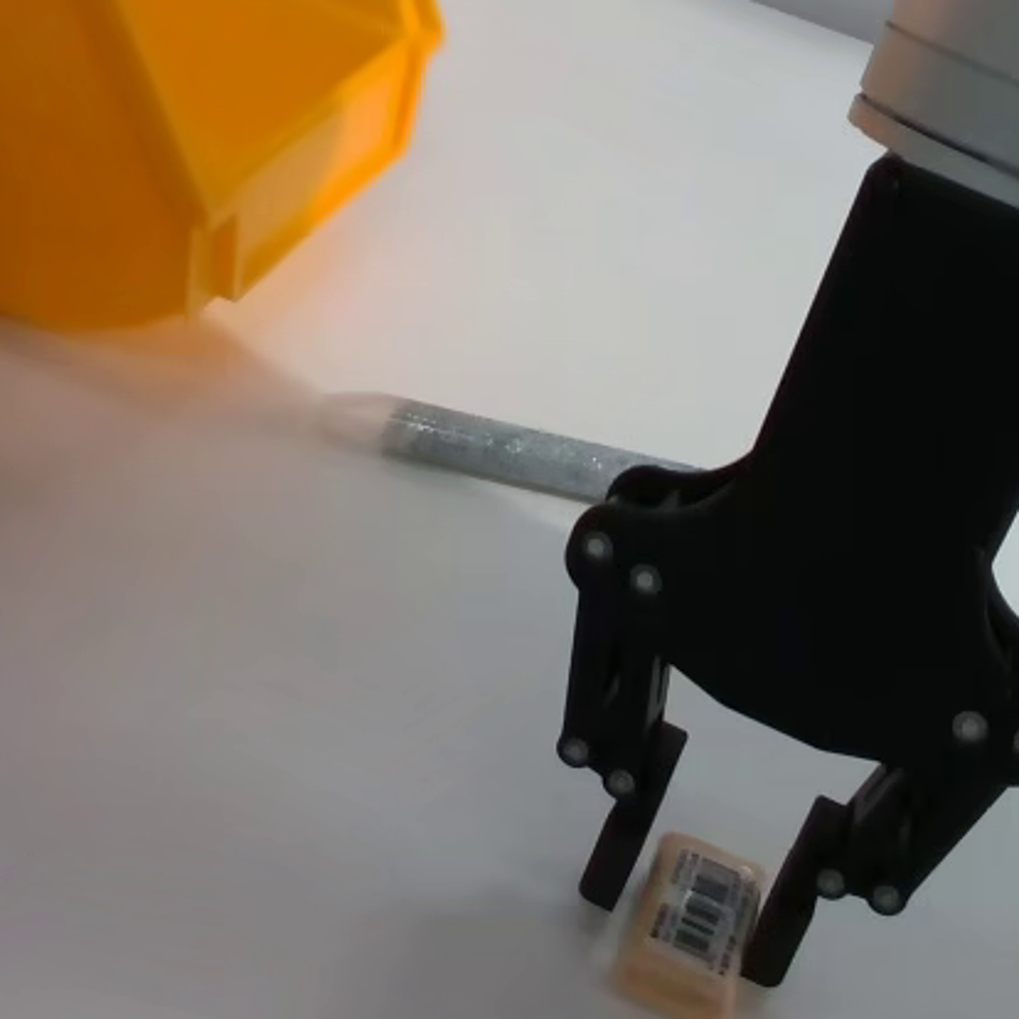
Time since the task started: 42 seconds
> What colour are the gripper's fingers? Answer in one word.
Black
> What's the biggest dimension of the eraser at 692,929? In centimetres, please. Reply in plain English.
My estimate is 3.4 centimetres.
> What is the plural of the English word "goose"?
Geese
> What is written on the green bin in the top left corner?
The bin isn't green; it's yellow-orange.
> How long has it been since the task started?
42 seconds
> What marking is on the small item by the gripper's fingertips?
A printed barcode label
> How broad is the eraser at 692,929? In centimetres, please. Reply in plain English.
Close to 2.2 centimetres.
